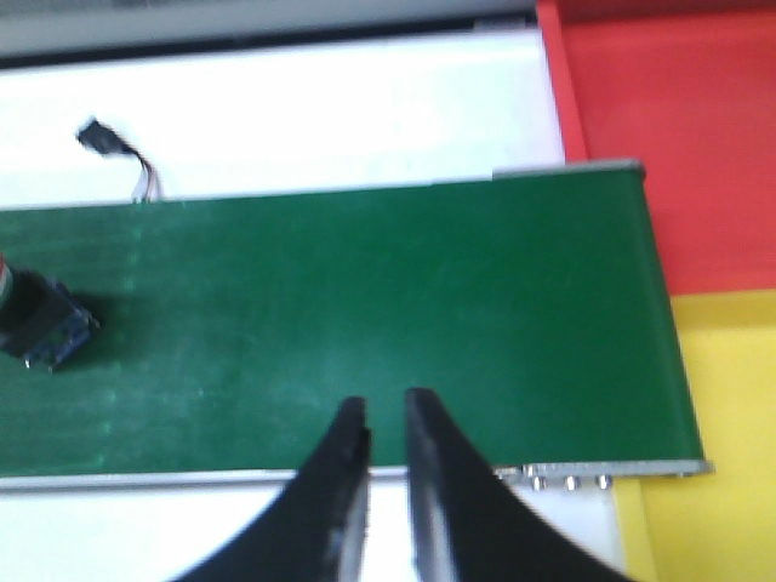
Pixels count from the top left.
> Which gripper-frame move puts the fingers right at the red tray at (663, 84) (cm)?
right 18.5, up 5.0, forward 33.3
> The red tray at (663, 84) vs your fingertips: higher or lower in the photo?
higher
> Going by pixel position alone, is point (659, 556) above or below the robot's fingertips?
below
